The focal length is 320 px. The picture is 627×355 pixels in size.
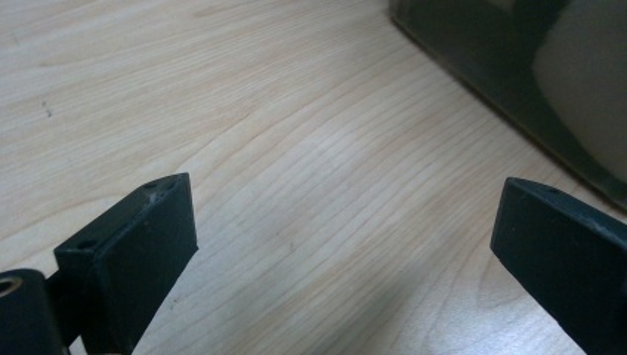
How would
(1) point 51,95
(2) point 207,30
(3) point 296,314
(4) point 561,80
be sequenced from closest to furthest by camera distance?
1. (3) point 296,314
2. (4) point 561,80
3. (1) point 51,95
4. (2) point 207,30

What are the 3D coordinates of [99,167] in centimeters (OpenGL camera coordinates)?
(-9.8, 0.5, -14.6)

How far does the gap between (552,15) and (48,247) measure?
0.229m

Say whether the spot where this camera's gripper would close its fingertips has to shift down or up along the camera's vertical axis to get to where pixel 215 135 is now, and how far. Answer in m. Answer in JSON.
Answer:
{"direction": "up", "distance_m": 0.028}

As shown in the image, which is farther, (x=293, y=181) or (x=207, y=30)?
(x=207, y=30)

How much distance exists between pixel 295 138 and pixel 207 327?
0.297 feet

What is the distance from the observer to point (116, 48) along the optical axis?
0.187 metres

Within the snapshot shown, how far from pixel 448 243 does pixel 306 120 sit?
0.088 metres

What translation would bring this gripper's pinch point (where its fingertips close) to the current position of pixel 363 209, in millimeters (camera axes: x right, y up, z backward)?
(12, -6, -27)

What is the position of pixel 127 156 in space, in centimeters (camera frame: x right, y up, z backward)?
(-8.7, 1.0, -15.0)

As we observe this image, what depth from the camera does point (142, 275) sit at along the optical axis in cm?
6.8

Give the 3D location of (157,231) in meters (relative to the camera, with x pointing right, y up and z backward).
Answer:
(-0.036, -0.012, -0.073)

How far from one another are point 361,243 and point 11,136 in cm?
17.2

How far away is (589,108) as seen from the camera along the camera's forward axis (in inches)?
5.43

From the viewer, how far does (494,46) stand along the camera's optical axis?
0.162 metres

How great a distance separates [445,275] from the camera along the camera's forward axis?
12.8 centimetres

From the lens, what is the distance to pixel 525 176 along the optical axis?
0.505 feet

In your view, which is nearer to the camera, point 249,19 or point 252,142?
point 252,142

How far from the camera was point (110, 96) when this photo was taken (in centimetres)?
16.8

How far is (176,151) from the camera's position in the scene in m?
0.152

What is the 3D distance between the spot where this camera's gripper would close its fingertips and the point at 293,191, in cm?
3.5

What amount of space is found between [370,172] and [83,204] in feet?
0.416

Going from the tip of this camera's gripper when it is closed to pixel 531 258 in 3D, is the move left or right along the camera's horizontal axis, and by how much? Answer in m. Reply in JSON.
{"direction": "right", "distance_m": 0.045}

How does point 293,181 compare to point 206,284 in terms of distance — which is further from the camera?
point 293,181

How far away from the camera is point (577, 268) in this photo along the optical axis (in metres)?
0.069

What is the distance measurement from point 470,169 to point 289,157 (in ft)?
0.288

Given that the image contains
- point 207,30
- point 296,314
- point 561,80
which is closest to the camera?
point 296,314
